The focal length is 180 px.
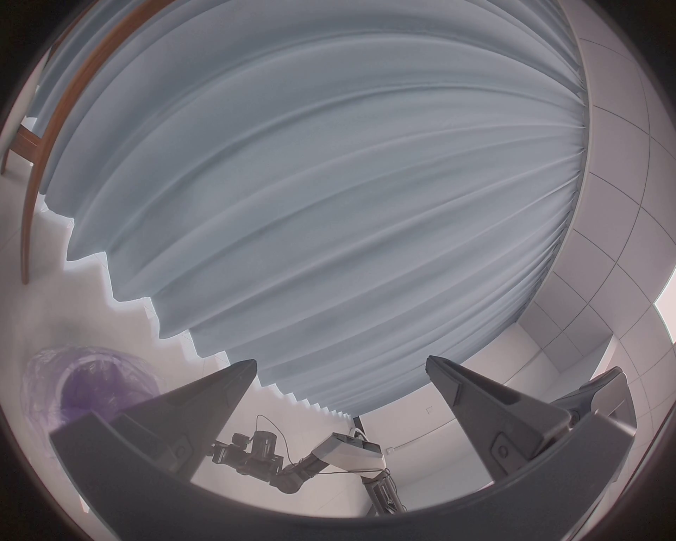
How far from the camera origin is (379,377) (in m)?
1.219

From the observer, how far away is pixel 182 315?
1.420ft

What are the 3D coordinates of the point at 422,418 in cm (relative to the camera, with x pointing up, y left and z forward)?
(-180.9, -103.0, 173.3)

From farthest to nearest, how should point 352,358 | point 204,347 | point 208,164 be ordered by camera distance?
point 352,358, point 204,347, point 208,164

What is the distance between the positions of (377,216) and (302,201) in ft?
0.624

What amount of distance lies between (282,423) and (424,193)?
127.9cm

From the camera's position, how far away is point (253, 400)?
737mm

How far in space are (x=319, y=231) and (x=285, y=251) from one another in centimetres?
9.7

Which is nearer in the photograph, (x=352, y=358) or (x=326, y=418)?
(x=352, y=358)

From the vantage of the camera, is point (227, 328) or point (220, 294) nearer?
point (220, 294)

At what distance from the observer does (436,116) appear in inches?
12.56

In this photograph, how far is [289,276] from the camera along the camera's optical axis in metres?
0.431

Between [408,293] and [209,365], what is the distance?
2.912ft

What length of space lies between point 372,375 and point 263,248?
1.133 metres

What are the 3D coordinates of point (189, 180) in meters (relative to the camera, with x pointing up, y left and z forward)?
(0.206, 0.336, 0.309)

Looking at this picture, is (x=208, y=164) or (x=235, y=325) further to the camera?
(x=235, y=325)

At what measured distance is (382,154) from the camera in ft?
1.144

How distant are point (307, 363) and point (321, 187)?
0.799 metres

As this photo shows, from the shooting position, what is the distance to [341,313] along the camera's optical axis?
0.711 meters

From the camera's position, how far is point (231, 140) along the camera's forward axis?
0.301 metres

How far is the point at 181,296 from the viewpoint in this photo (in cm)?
44.1

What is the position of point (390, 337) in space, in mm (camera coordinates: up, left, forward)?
(-336, -263, 869)

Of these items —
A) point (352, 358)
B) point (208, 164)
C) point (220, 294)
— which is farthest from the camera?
point (352, 358)
